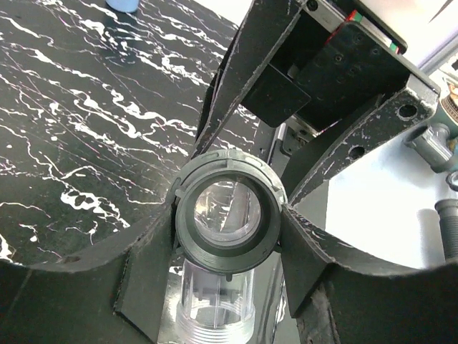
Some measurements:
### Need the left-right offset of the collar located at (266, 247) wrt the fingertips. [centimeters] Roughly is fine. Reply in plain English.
I need to move sideways to line up with the collar located at (266, 247), and the move is 2 centimeters right.

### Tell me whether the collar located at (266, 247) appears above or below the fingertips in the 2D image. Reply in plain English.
The collar located at (266, 247) appears below the fingertips in the 2D image.

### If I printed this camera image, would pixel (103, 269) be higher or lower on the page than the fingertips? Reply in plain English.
In the camera image, pixel (103, 269) appears lower than the fingertips.

